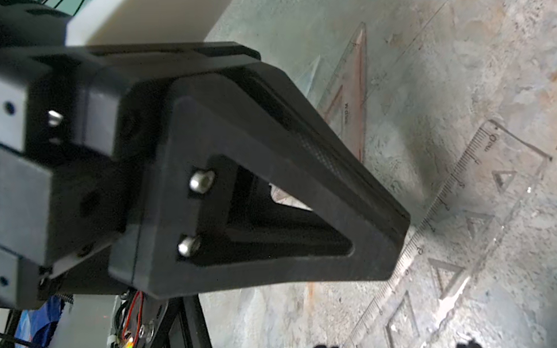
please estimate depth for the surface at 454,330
~4.8 in
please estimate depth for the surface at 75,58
~4.5 in
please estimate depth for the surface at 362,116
~7.2 in
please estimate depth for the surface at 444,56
~5.7 in
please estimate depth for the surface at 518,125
~4.4 in
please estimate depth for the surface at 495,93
~4.8 in
